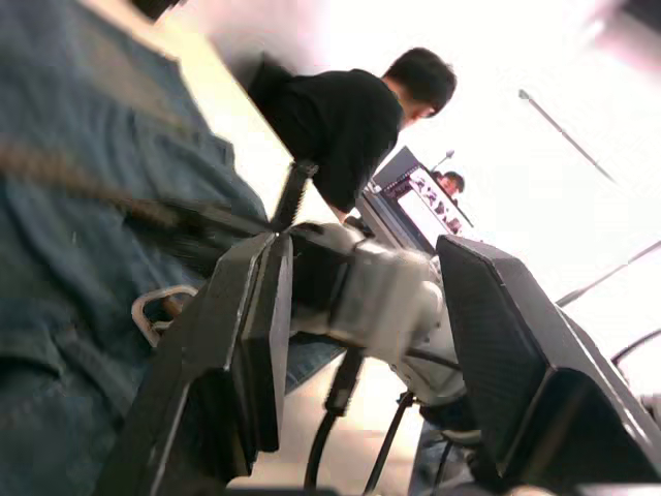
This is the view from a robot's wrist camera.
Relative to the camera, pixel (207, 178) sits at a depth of 440 millimetres.
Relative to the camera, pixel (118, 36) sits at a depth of 468 millimetres.
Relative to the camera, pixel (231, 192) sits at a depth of 464 millimetres.
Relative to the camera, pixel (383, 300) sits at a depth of 169 millimetres.
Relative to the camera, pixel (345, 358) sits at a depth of 181 millimetres.
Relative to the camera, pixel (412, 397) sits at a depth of 307 millimetres.
